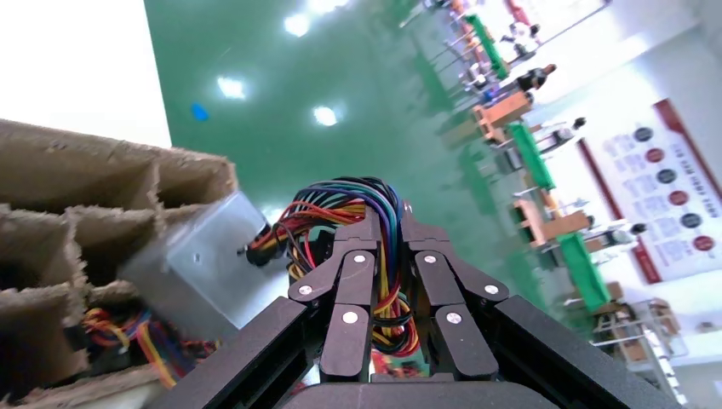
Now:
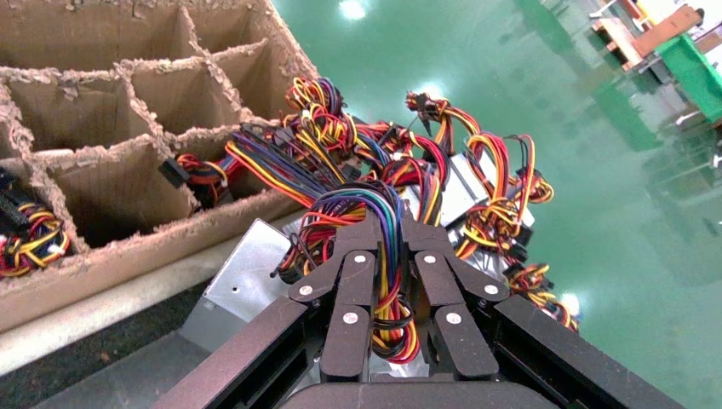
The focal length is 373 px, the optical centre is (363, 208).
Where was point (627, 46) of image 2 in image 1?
[536, 227]
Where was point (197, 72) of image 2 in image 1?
[142, 225]
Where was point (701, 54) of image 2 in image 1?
[587, 253]
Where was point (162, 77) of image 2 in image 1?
[107, 227]
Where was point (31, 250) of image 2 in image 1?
out of view
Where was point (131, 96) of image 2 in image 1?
[68, 242]
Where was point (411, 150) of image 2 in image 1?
hidden
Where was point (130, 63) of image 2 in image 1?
[84, 209]
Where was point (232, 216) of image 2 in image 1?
[116, 389]
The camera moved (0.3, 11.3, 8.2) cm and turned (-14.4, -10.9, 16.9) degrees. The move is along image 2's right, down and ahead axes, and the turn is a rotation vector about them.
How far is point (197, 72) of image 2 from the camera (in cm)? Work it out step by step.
Match in image 1: (142, 225)
Lens distortion: small
Without the rotation = (142, 225) rotated by (14.4, 10.9, -16.9) degrees = (228, 183)
Parallax in y = 183 - 72 = 111 px
Pixels from centre = 183 - 208 = -25 px
Depth = (focal length * move down - pixels from centre * move ahead) / parallax = (373 * 11.3 - (-25) * 8.2) / 111 = (4214.9 - (-205)) / 111 = 4419.9 / 111 = 39.8 cm
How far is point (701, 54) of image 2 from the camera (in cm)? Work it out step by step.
Match in image 1: (587, 253)
Lens distortion: small
Without the rotation = (587, 253) rotated by (14.4, 10.9, -16.9) degrees = (694, 68)
Parallax in y = 68 - 54 = 14 px
Pixels from centre = 68 - 208 = -140 px
Depth = (focal length * move down - pixels from centre * move ahead) / parallax = (373 * 11.3 - (-140) * 8.2) / 14 = (4214.9 - (-1148)) / 14 = 5362.9 / 14 = 383.1 cm
